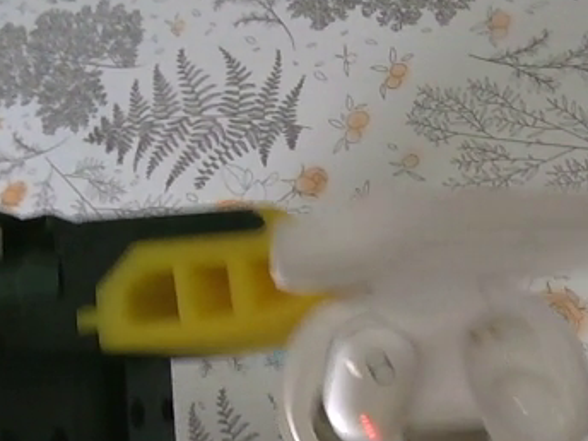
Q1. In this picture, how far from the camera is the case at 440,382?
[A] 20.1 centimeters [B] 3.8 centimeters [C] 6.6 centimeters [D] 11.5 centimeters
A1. D

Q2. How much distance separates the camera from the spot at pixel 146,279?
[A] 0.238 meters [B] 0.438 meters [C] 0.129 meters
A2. C

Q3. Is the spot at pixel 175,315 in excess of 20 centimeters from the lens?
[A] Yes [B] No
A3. B

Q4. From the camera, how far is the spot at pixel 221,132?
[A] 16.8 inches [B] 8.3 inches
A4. A

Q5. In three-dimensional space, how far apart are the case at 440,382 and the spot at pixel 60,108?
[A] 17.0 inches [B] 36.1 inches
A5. A

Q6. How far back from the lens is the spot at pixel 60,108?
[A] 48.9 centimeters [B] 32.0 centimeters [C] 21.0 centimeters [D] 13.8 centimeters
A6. A

